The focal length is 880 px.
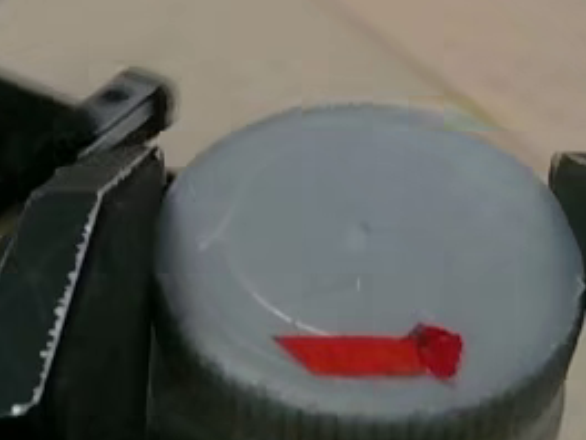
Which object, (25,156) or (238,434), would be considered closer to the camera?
(238,434)

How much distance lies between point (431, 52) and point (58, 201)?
0.374m

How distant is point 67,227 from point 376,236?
32mm

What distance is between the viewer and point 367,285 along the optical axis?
89 mm

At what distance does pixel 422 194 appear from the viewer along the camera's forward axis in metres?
0.098

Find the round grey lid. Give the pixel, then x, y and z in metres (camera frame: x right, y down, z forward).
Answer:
(360,230), at (0.007, 0.001, 0.094)

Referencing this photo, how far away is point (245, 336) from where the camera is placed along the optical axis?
0.085 metres

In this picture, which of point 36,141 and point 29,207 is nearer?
point 29,207

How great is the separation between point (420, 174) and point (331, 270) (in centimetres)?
1.8

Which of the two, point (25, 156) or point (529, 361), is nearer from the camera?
point (529, 361)

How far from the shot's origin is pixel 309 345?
0.275 feet

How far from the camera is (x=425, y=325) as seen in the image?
8.6 cm

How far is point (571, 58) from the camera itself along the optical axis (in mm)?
448

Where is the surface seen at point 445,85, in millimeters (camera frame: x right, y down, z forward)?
(72, -64, 413)

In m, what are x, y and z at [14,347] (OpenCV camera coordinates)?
(-0.020, 0.009, 0.066)

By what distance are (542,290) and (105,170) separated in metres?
0.046

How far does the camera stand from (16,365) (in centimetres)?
6.5

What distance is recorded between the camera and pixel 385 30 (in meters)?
0.449
